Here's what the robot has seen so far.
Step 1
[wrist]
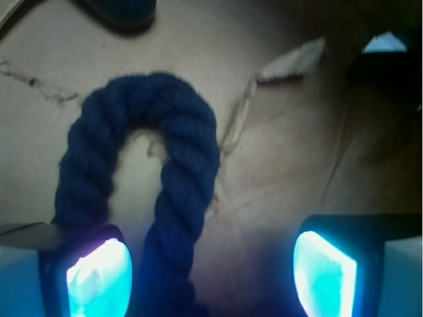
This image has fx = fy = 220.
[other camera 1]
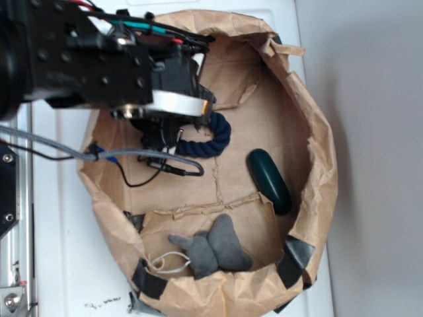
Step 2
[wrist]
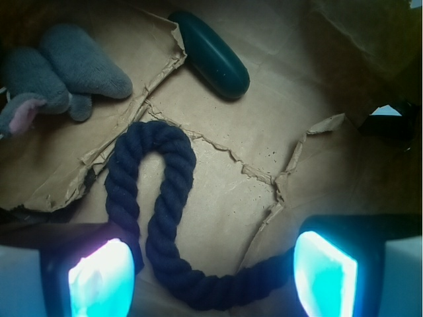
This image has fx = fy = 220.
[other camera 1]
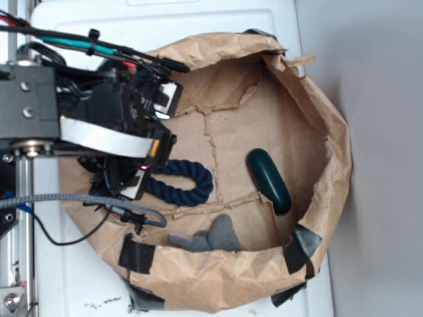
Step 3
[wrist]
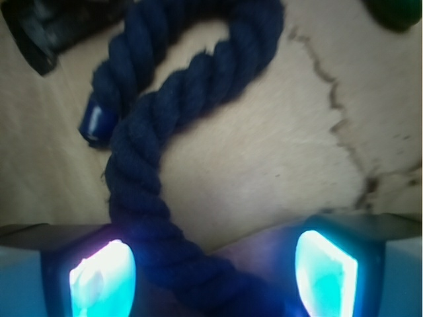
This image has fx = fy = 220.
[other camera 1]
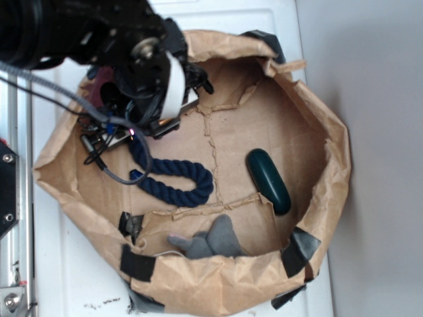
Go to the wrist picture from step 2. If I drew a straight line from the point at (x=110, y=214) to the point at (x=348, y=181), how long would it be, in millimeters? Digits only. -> 157
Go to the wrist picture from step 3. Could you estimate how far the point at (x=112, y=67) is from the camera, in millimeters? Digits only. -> 75
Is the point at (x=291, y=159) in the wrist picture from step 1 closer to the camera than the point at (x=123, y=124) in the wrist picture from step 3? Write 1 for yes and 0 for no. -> 0
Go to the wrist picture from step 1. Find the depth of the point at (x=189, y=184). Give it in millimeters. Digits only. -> 66
